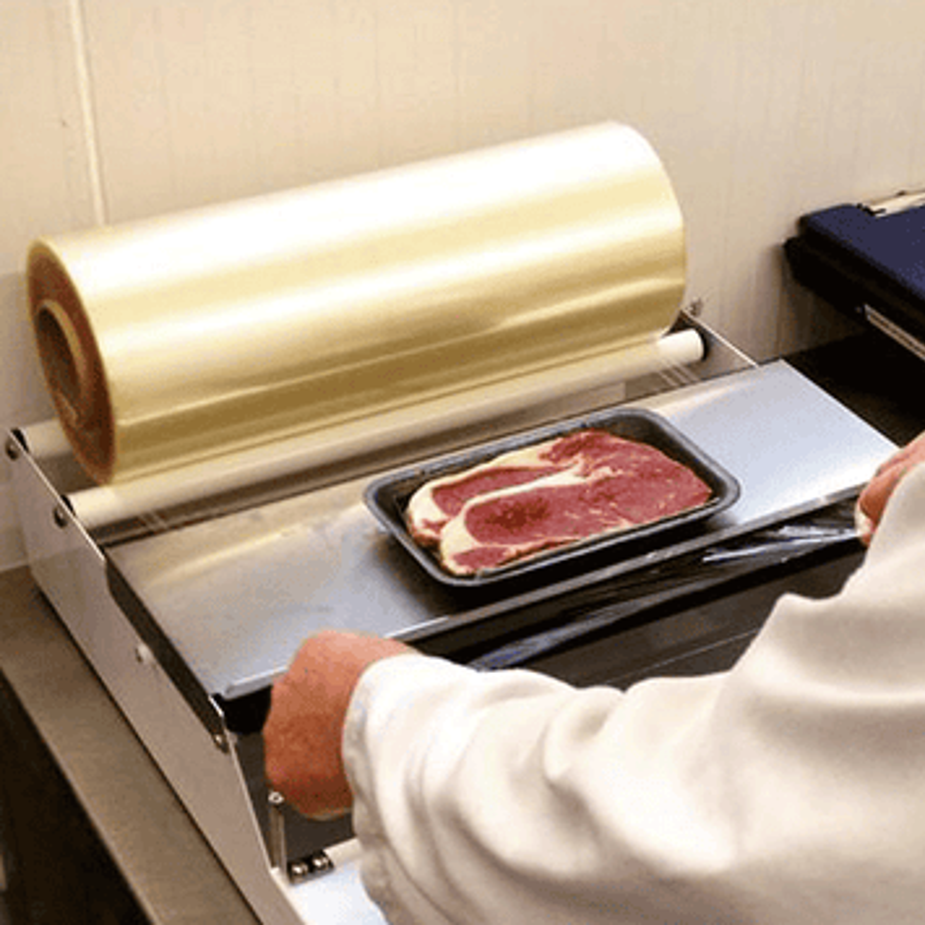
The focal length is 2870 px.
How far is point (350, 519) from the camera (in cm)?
171.4
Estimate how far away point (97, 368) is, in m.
1.644
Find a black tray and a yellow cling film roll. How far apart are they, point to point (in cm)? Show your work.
Black tray: at (613, 423), depth ≈ 179.5 cm
Yellow cling film roll: at (353, 298), depth ≈ 170.7 cm
Offset in the image plane ≈ 16.9 cm
Depth offset = 179.5 − 170.7 = 8.8 cm
Distance = √(offset in the image plane² + depth offset²) = √(16.9² + 8.8²) = 19.1 cm
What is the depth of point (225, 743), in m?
1.548
